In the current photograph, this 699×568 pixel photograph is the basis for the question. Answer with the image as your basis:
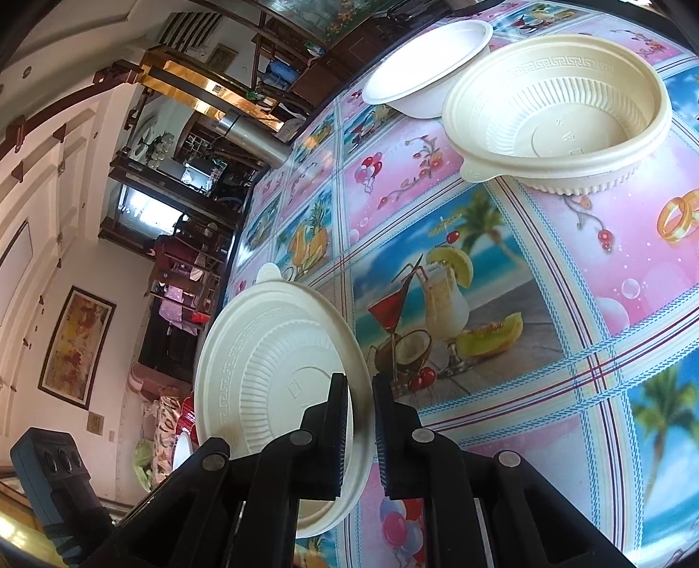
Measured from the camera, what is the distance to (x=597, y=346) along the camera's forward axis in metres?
0.082

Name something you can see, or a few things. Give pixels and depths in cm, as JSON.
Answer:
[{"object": "white bowl", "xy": [426, 72], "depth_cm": 24.4}]

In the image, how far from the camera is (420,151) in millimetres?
231

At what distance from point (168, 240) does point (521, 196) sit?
10.593 ft

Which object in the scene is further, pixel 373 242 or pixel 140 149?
pixel 140 149

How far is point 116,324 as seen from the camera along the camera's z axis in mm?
3508

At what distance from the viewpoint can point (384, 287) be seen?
19.7 cm

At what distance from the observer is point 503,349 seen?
11.6 centimetres

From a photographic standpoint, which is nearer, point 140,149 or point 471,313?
point 471,313

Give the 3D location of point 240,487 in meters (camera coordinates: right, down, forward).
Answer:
(-0.029, 0.053, 0.057)

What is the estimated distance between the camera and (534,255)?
0.405ft

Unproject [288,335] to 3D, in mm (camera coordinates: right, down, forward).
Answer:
(-39, 32, 178)

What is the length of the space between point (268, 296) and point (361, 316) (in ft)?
0.234

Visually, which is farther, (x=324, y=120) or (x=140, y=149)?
(x=140, y=149)

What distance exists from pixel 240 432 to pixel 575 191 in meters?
0.253

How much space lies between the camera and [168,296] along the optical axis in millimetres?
2231

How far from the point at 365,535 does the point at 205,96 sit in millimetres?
3695

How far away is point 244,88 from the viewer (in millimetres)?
2681
